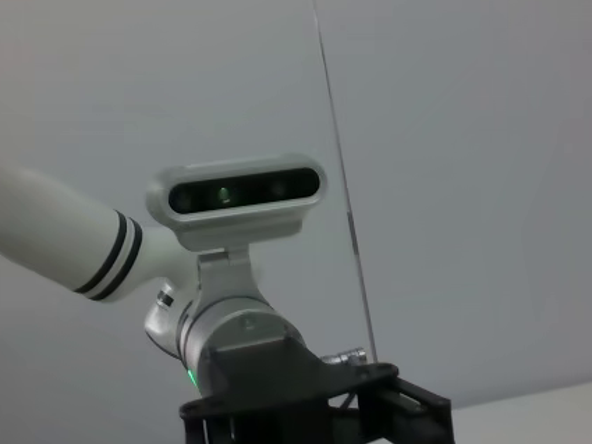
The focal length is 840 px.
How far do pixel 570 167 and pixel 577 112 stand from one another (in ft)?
0.19

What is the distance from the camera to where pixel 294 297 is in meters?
0.86

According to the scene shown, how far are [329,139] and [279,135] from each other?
0.05 m

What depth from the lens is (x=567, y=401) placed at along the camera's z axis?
0.83 meters

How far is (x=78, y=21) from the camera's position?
0.83m

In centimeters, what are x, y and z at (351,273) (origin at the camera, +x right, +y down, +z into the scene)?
(5.7, 5.3, 86.0)

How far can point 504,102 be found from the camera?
0.85m

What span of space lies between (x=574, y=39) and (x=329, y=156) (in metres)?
0.28

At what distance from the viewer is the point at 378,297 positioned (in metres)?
0.86

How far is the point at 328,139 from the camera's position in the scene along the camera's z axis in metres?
0.85

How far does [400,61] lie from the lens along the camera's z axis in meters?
0.85

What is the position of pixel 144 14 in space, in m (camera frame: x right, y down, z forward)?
(-0.150, -0.205, 0.837)

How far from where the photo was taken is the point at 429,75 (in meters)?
0.85

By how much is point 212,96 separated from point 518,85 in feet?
1.02

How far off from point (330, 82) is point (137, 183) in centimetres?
21.9

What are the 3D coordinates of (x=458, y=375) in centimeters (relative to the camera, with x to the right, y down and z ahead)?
(16.8, 15.8, 87.0)

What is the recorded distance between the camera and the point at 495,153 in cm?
85.8

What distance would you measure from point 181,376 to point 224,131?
24.9 cm
